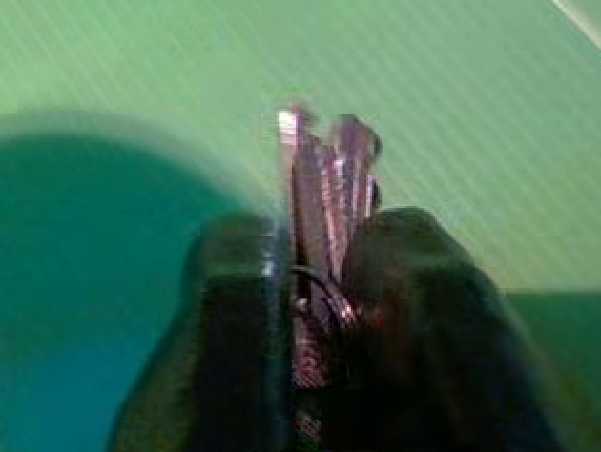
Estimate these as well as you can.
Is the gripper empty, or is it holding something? Holding something
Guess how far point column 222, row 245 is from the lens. 9.6 centimetres
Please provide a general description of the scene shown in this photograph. Two dark gripper fingers hold a bunch of metallic keys on a ring near the centre of the view. Behind them is a light green surface, with a darker teal rounded area on the left. The image is somewhat blurry.
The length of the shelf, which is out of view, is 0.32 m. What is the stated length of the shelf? 0.32 m
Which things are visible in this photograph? A bunch of metallic keys, a ring, two dark gripper fingers, a light green surface and a teal rounded area are visible.
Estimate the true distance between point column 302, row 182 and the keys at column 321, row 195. 0.3 centimetres
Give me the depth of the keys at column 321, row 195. 10.9 centimetres
